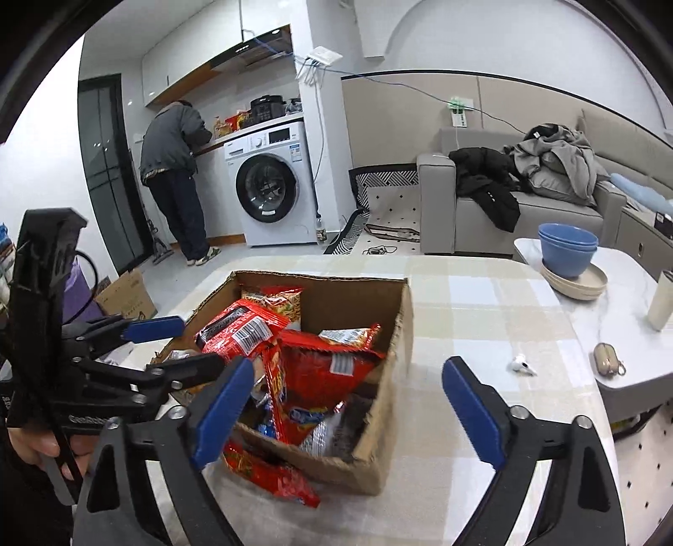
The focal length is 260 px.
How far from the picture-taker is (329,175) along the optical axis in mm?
1564

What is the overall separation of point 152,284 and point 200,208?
758 mm

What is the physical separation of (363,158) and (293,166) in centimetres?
68.4

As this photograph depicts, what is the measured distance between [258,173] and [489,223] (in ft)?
5.047

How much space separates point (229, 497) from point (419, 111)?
2.208 m

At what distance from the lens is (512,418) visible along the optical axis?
0.062m

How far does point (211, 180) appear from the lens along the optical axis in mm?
1741

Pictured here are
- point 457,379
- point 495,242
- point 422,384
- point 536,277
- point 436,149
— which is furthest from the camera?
point 436,149

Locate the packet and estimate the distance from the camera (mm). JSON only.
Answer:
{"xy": [269, 472], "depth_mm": 130}

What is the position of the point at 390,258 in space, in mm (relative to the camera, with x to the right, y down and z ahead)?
(80, -62, 482)

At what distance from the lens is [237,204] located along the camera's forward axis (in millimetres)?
1817

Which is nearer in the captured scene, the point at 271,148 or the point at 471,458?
the point at 471,458

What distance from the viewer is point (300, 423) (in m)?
0.142

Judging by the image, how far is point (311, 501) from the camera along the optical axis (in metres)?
0.152

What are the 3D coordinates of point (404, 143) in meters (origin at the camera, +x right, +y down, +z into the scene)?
(0.440, -1.164, 1.755)

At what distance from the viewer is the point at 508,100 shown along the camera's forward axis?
4.240 feet

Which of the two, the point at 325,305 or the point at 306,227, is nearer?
the point at 325,305

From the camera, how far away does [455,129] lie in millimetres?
1512
